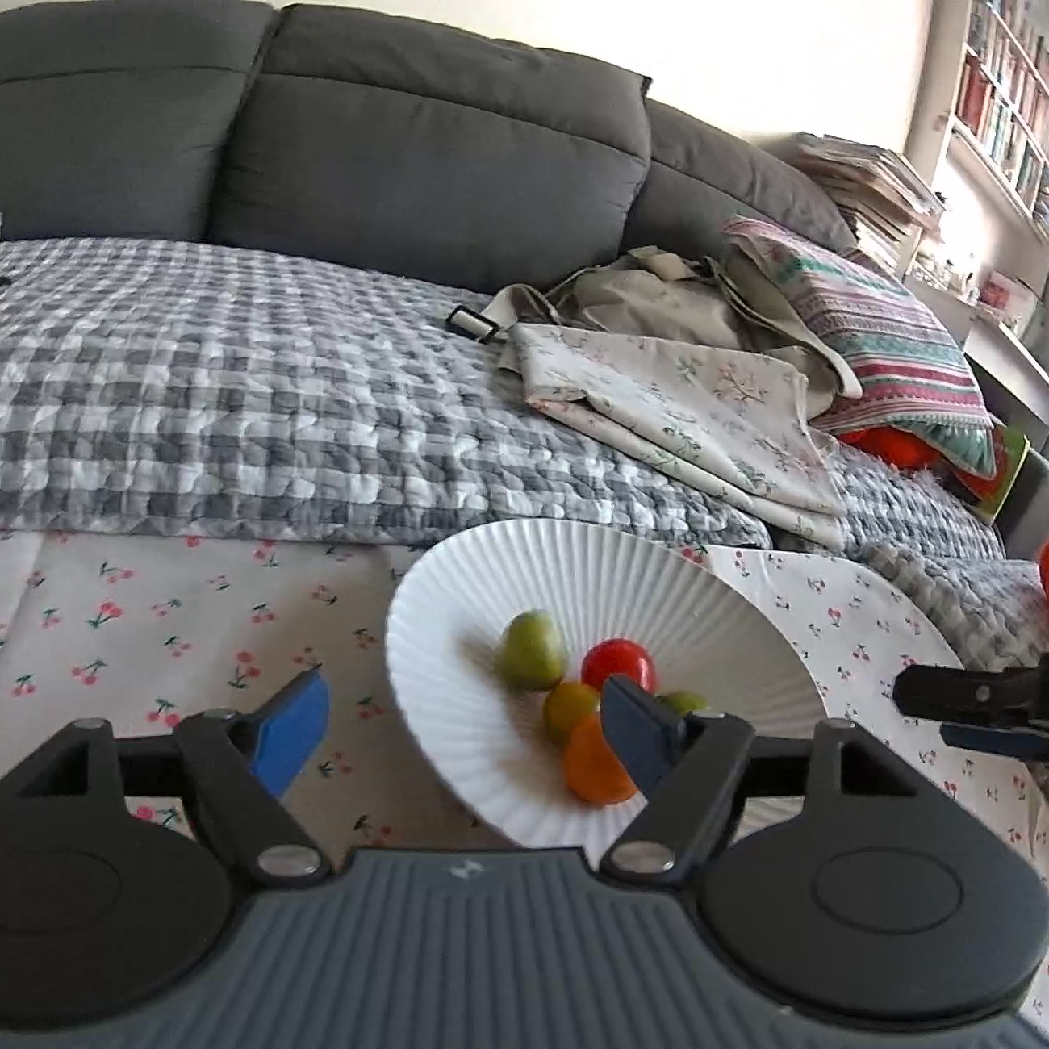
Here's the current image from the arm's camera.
direction to move the striped pillow at (918, 384) to reach the green oval fruit at (533, 654), left or right: left
Pushing the white ribbed bowl at (600, 580) to the striped pillow at (918, 384) moves it, in depth from the camera, farther
the on-screen vertical direction for getting the striped pillow at (918, 384) to the red tomato at (609, 657) is down
The way the orange fruit at (595, 774) must go, vertically in the frame, to land at the white ribbed bowl at (600, 580) is up.
For the striped pillow at (918, 384) to get to the orange fruit at (595, 774), it must be dragged across the image to the left.
compared to the striped pillow at (918, 384), the white ribbed bowl at (600, 580) is more to the left in this shot.
The side of the image the striped pillow at (918, 384) must move toward to reach the red tomato at (609, 657) is the left.
